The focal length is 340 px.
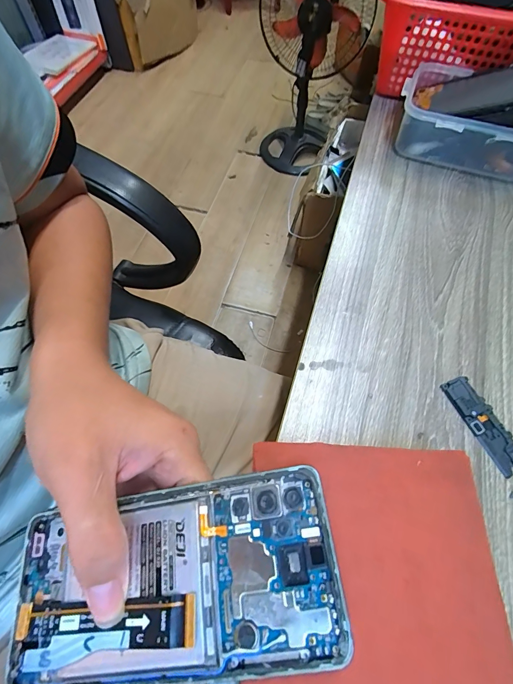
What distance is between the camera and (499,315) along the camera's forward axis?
0.26 metres

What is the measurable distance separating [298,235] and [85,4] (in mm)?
1561

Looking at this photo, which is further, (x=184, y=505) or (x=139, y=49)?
(x=139, y=49)

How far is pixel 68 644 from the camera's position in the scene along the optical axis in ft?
0.52

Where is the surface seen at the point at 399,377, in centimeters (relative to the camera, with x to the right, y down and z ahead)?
(10.2, 2.5, 24.1)

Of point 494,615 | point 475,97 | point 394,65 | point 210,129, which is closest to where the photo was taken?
point 494,615

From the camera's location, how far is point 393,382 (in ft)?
0.79

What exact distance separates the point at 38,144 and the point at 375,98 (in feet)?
1.16

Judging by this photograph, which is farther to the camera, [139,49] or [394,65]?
[139,49]

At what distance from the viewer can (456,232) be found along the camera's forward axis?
0.978ft

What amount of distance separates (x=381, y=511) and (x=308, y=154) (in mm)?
1479

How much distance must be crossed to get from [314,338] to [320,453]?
0.10 meters

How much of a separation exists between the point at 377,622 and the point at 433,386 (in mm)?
145

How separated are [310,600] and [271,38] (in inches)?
54.65

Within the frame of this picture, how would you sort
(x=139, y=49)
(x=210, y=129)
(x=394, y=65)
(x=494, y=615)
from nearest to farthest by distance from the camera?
(x=494, y=615) → (x=394, y=65) → (x=210, y=129) → (x=139, y=49)

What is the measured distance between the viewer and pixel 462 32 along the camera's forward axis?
1.004 feet

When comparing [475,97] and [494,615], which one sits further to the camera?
[475,97]

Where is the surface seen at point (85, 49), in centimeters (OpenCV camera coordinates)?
(-83.2, -142.8, 164.1)

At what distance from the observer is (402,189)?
0.32 meters

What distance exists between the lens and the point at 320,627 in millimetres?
140

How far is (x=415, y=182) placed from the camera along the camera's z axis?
0.33 metres

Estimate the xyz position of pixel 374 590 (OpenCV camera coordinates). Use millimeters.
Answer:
(54, 113, 157)

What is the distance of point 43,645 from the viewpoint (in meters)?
0.16
